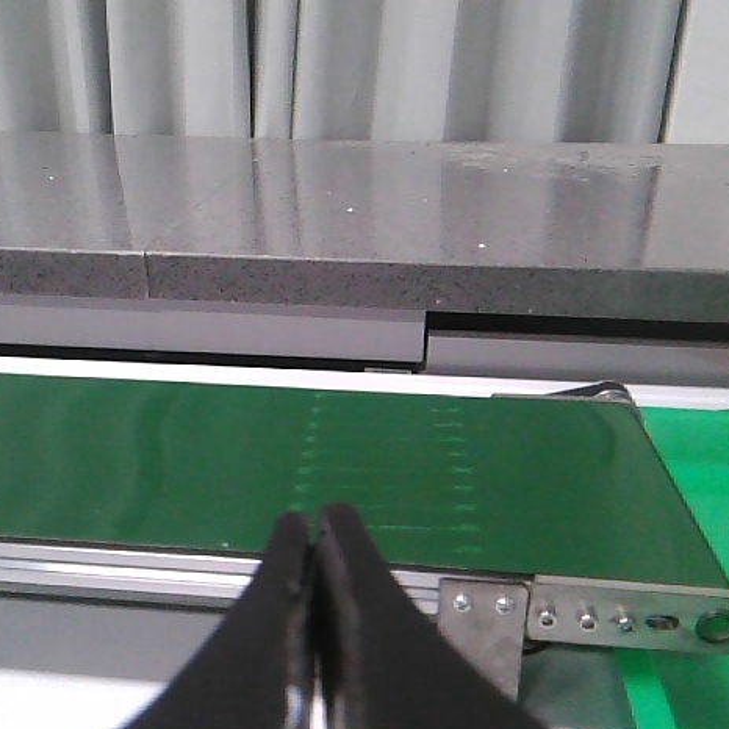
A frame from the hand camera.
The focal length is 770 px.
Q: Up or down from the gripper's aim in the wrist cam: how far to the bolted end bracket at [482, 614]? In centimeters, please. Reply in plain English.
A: I'd say 12.8 cm down.
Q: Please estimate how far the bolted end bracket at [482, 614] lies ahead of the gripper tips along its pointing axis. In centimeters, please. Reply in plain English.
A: Still 14.9 cm.
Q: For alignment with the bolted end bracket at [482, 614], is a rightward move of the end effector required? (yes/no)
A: yes
